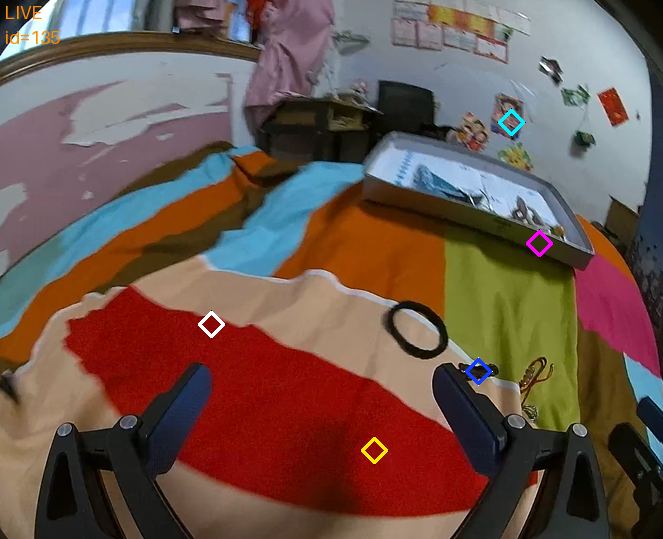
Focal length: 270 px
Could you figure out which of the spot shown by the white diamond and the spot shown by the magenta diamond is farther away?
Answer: The spot shown by the magenta diamond
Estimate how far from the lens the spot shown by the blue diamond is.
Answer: About 19.1 centimetres
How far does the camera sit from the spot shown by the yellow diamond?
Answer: About 13.2 centimetres
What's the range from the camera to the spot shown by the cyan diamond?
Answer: About 149.9 centimetres
